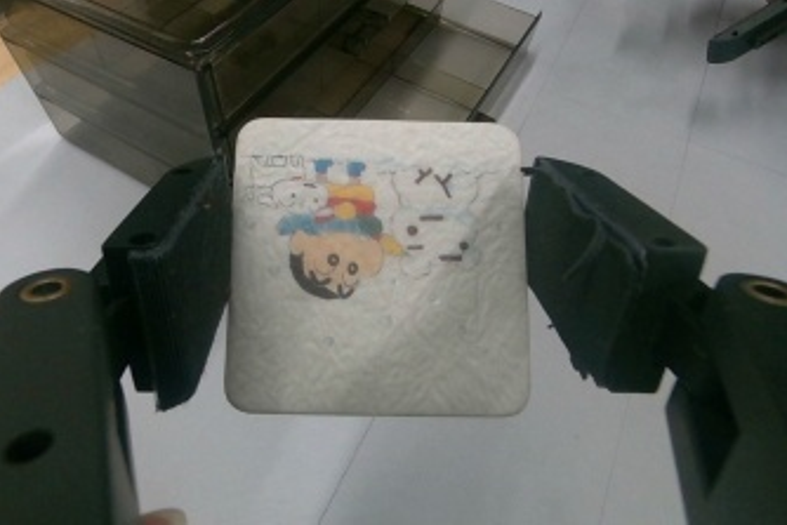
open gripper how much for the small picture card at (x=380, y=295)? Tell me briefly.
Somewhere near 5.0cm.
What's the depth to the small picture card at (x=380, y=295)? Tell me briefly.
8.6cm, roughly.
